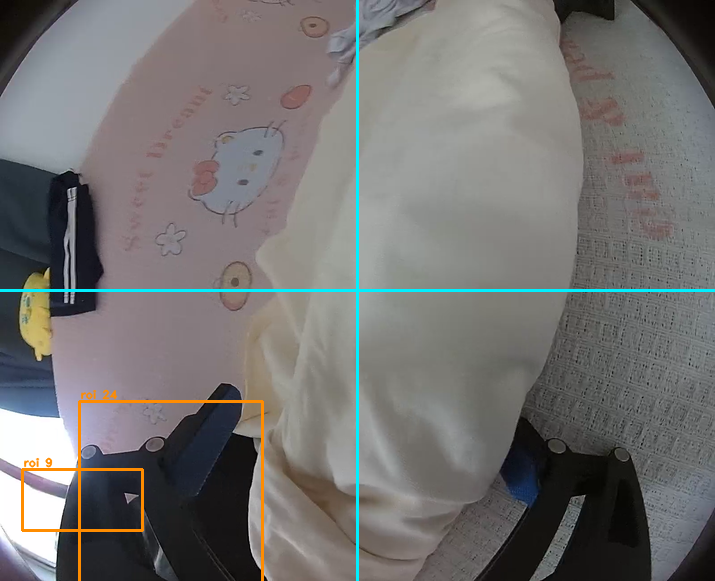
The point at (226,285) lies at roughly 36.6 cm from the camera.
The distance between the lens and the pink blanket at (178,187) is 35.6 cm.
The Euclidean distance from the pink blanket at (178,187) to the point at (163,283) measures 16.3 cm.
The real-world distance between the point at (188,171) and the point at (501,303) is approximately 47.0 cm.
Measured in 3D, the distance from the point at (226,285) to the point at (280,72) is 36.2 cm.
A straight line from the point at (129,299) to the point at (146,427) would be 29.6 cm long.
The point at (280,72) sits 32.5 cm from the camera.
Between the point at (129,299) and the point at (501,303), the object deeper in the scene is the point at (129,299).
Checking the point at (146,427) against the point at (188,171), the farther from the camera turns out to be the point at (146,427).
